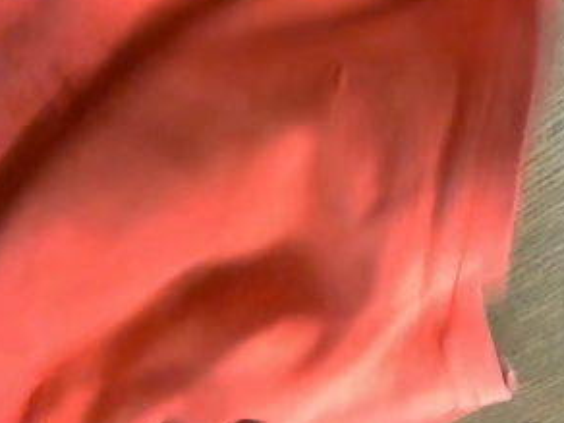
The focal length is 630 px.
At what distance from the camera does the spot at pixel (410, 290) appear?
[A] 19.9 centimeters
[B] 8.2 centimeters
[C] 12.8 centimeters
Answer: A
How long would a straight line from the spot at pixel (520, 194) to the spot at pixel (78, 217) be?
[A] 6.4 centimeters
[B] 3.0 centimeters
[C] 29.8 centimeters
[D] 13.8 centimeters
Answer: D
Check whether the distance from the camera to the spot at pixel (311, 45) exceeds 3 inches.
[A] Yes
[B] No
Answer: A
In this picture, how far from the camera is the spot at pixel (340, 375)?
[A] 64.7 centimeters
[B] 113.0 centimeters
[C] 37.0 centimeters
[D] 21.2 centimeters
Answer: D
